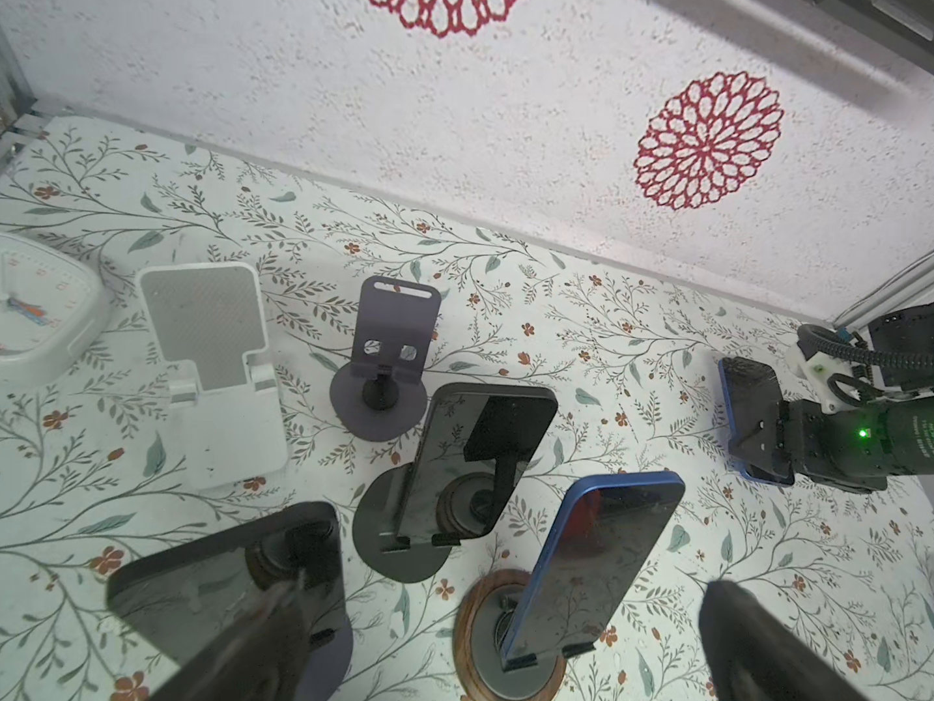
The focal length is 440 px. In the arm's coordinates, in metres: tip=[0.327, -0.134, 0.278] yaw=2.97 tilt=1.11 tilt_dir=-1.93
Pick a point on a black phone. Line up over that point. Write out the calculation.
Black phone: pixel (462, 457)
Spot straight below the gripper: (381, 655)
Offset right in the picture ≈ 0.016 m
Offset up in the picture ≈ 0.085 m
Picture right, in the arm's axes = (cos(yaw), sin(yaw)) = (cos(2.97), sin(2.97)) = (-0.985, 0.171)
Picture up, in the arm's axes = (-sin(yaw), cos(yaw)) = (-0.171, -0.985)
Move = offset right × picture right + offset up × picture up = 0.016 × (-0.985, 0.171) + 0.085 × (-0.171, -0.985) = (-0.030, -0.081) m
New position = tip + move = (0.327, -0.134) + (-0.030, -0.081) = (0.297, -0.215) m
Distance to move = √((-0.030)² + (-0.081)²) = 0.086 m
Already lined up (within 0.02 m)? 0.086 ≥ 0.02, so no
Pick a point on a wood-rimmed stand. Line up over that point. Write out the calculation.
Wood-rimmed stand: pixel (483, 674)
Spot straight below the gripper: (381, 655)
Offset right in the picture ≈ 0.071 m
Offset up in the picture ≈ -0.010 m
Picture right, in the arm's axes = (cos(yaw), sin(yaw)) = (cos(2.97), sin(2.97)) = (-0.985, 0.171)
Picture up, in the arm's axes = (-sin(yaw), cos(yaw)) = (-0.171, -0.985)
Move = offset right × picture right + offset up × picture up = 0.071 × (-0.985, 0.171) + (-0.010) × (-0.171, -0.985) = (-0.068, 0.022) m
New position = tip + move = (0.327, -0.134) + (-0.068, 0.022) = (0.259, -0.112) m
Distance to move = √((-0.068)² + 0.022²) = 0.071 m
Already lined up (within 0.02 m)? 0.071 ≥ 0.02, so no
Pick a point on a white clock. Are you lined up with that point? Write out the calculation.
White clock: pixel (2, 305)
Spot straight below the gripper: (381, 655)
Offset right in the picture ≈ -0.290 m
Offset up in the picture ≈ 0.188 m
Picture right, in the arm's axes = (cos(yaw), sin(yaw)) = (cos(2.97), sin(2.97)) = (-0.985, 0.171)
Picture up, in the arm's axes = (-sin(yaw), cos(yaw)) = (-0.171, -0.985)
Move = offset right × picture right + offset up × picture up = -0.290 × (-0.985, 0.171) + 0.188 × (-0.171, -0.985) = (0.254, -0.235) m
New position = tip + move = (0.327, -0.134) + (0.254, -0.235) = (0.581, -0.369) m
Distance to move = √(0.254² + (-0.235)²) = 0.346 m
Lined up (within 0.02 m)? 0.346 ≥ 0.02, so no
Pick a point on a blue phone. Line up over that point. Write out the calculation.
Blue phone: pixel (597, 558)
Spot straight below the gripper: (381, 655)
Offset right in the picture ≈ 0.092 m
Offset up in the picture ≈ 0.037 m
Picture right, in the arm's axes = (cos(yaw), sin(yaw)) = (cos(2.97), sin(2.97)) = (-0.985, 0.171)
Picture up, in the arm's axes = (-sin(yaw), cos(yaw)) = (-0.171, -0.985)
Move = offset right × picture right + offset up × picture up = 0.092 × (-0.985, 0.171) + 0.037 × (-0.171, -0.985) = (-0.097, -0.021) m
New position = tip + move = (0.327, -0.134) + (-0.097, -0.021) = (0.230, -0.155) m
Distance to move = √((-0.097)² + (-0.021)²) = 0.099 m
Already lined up (within 0.02 m)? 0.099 ≥ 0.02, so no
